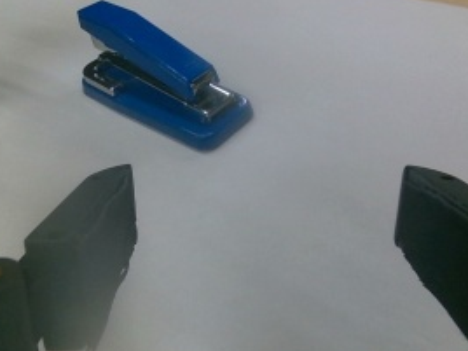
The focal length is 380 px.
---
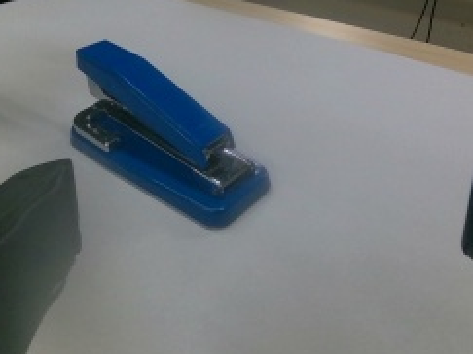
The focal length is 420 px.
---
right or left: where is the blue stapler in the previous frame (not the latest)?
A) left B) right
A
